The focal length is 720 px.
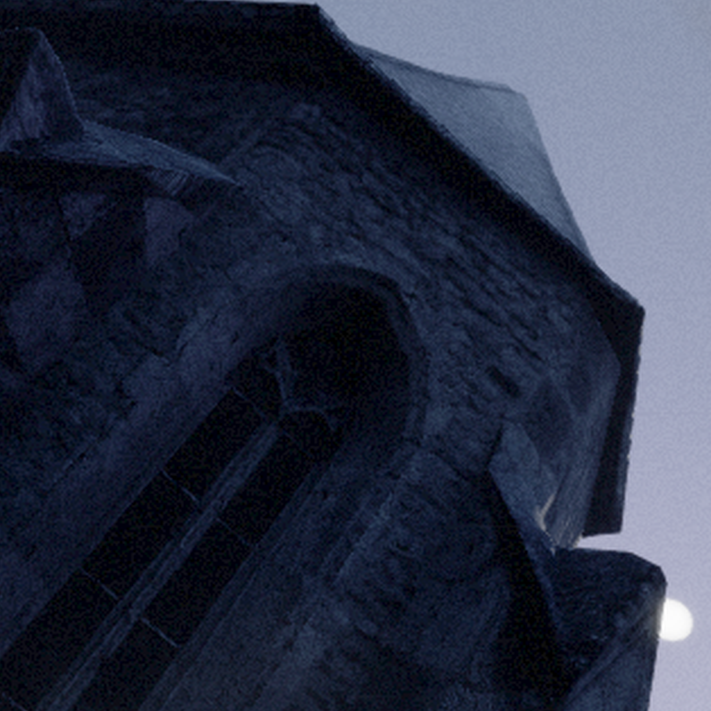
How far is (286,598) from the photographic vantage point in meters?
3.61

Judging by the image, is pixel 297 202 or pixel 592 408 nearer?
pixel 297 202

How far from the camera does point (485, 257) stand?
4.72 meters

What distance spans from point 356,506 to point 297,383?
0.91m

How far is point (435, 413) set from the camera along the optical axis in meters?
4.16

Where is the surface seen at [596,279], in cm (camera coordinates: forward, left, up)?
(497, -157, 49)

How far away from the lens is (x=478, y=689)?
3.08 m

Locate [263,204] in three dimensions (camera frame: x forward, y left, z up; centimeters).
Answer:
(423, 54, 87)

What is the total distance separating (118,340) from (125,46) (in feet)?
10.1

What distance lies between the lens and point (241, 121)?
15.5 ft

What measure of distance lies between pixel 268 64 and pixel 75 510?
3.20 metres

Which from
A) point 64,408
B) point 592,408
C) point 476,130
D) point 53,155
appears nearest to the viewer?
point 53,155

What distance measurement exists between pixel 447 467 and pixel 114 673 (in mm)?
2052

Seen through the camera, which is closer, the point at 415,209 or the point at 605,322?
the point at 415,209

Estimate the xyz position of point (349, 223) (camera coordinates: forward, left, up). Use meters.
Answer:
(4.42, 0.05, 0.79)

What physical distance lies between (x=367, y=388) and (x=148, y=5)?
3277 mm

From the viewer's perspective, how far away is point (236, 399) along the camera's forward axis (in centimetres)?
421

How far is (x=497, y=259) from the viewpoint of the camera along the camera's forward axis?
15.6 ft

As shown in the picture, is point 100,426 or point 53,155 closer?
point 53,155

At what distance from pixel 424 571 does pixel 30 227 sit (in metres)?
2.52

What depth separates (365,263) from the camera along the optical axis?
435cm

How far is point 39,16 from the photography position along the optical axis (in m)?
5.95

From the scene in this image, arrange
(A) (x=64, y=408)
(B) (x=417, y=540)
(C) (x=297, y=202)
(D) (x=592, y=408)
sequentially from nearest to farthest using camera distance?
(A) (x=64, y=408)
(B) (x=417, y=540)
(C) (x=297, y=202)
(D) (x=592, y=408)
